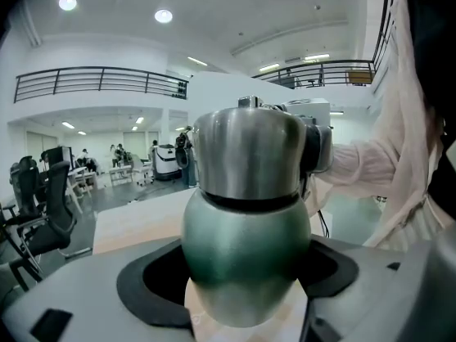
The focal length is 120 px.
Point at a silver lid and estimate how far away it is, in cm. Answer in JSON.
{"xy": [248, 150], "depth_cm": 10.5}
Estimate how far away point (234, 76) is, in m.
2.644
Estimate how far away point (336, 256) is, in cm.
10.5
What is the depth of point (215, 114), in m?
0.106
